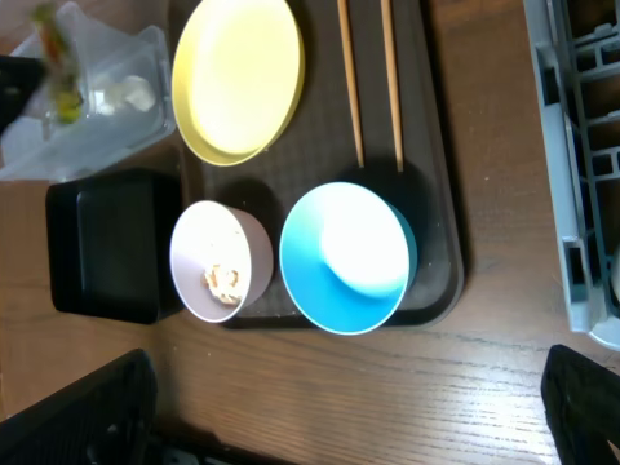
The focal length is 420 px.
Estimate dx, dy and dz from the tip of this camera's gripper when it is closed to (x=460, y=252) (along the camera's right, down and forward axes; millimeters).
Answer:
(108, -19, 215)

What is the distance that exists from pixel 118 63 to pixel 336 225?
1.090ft

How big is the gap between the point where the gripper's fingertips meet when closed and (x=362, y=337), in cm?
29.0

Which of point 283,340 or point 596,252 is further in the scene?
point 283,340

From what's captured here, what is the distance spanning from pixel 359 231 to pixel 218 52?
0.851ft

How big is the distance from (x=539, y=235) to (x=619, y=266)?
0.082 metres

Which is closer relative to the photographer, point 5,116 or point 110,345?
point 5,116

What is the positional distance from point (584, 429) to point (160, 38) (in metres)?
0.572

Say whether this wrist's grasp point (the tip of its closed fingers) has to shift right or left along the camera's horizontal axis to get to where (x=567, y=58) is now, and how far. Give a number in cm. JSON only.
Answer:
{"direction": "right", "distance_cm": 14.5}

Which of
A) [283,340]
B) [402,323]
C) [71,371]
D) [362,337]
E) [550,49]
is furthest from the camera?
[71,371]

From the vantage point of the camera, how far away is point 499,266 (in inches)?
11.85

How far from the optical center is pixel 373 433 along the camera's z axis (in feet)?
1.222

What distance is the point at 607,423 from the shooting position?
0.069 metres

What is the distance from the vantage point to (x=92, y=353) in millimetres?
666

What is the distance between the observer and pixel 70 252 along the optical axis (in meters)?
0.659

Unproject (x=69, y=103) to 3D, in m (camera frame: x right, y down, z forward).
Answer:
(-0.247, -0.133, 0.448)

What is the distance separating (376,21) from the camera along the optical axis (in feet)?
1.139

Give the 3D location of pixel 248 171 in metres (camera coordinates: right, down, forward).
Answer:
(-0.063, -0.065, 0.447)

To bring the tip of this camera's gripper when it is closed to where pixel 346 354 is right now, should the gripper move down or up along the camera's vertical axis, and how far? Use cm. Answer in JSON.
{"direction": "down", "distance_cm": 7.9}

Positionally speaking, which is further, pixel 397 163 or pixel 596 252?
pixel 397 163

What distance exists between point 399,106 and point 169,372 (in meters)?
0.434

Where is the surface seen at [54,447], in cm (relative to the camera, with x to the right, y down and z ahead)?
(-3.9, 3.3, 6.7)

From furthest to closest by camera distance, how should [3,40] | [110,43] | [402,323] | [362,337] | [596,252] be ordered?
1. [3,40]
2. [110,43]
3. [362,337]
4. [402,323]
5. [596,252]

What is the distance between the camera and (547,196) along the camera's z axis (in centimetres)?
27.9

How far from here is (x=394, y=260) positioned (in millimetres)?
346

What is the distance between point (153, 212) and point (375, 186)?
0.882ft

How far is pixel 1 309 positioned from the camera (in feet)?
2.848
